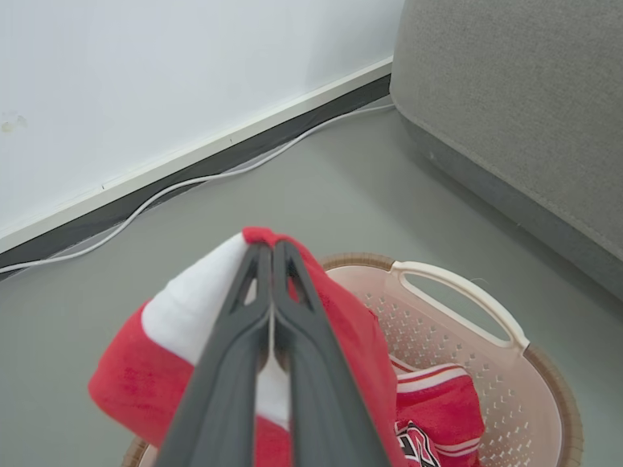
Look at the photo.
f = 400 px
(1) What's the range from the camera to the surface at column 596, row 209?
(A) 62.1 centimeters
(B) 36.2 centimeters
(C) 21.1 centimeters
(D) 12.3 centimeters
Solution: B
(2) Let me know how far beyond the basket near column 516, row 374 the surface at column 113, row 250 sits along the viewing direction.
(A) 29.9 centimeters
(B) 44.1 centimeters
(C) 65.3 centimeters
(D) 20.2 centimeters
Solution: D
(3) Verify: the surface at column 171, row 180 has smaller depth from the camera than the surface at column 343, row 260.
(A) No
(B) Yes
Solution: A
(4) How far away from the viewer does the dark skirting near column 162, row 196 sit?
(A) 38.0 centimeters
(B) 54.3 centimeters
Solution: B
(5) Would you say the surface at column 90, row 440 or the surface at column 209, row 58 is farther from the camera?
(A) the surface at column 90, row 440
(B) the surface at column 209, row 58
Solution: B
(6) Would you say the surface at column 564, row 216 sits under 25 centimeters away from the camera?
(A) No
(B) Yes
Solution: A
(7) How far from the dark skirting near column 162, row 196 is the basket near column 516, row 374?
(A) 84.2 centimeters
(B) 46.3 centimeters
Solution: B
